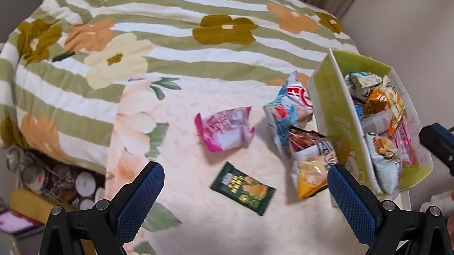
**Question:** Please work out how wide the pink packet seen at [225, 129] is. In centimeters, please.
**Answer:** It's about 8.5 centimeters across.

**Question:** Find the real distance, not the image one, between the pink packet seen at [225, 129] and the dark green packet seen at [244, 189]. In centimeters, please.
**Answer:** Around 10.2 centimeters.

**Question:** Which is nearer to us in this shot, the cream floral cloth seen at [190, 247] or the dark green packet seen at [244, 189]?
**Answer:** It looks like the cream floral cloth is nearer.

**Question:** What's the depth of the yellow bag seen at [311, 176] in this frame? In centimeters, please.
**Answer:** It's about 27.6 centimeters away.

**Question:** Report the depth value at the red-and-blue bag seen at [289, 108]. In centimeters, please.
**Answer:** Roughly 31.5 centimeters.

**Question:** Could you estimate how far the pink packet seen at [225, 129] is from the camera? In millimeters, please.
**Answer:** Looks like 301 millimeters.

